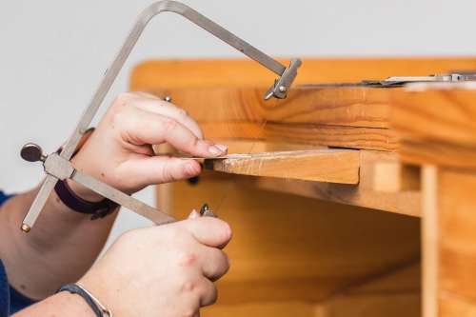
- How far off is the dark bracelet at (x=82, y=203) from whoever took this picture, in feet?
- ~4 feet
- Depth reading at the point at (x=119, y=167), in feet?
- ~4 feet
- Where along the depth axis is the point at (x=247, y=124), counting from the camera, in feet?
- ~4 feet
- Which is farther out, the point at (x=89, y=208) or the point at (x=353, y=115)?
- the point at (x=89, y=208)
